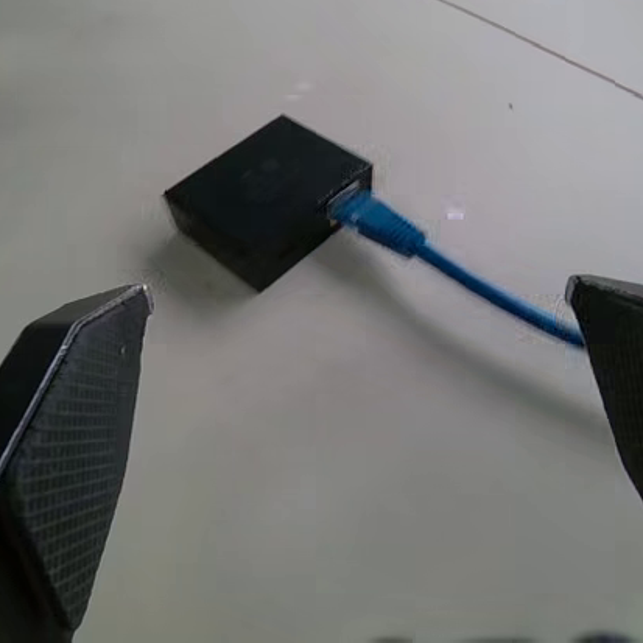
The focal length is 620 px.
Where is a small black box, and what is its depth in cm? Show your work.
Location: (251, 206)
Endpoints: (204, 248), (333, 145)
Span in pixels = √((333 − 204)² + (248 − 145)²) = 165 px
Actual span ≈ 5.7 cm
Distance = focal length × actual span / span in pixels = 620 × 5.7 / 165 = 21.4 cm
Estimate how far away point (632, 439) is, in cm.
8.3
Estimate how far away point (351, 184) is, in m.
0.206
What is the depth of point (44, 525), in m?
0.062
